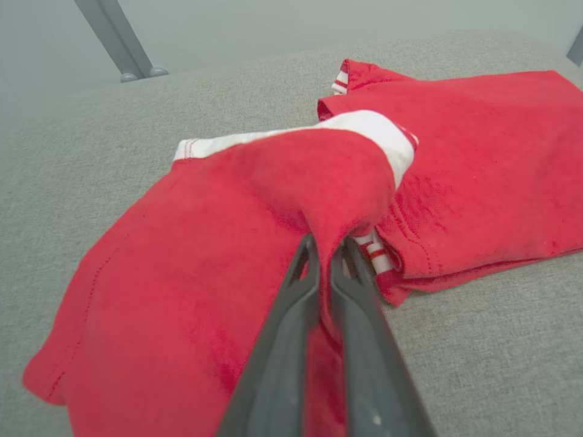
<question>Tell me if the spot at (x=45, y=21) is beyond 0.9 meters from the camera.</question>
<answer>no</answer>
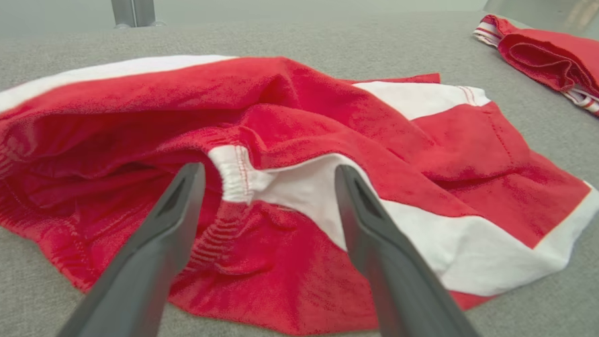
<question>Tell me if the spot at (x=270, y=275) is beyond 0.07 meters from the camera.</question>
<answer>yes</answer>
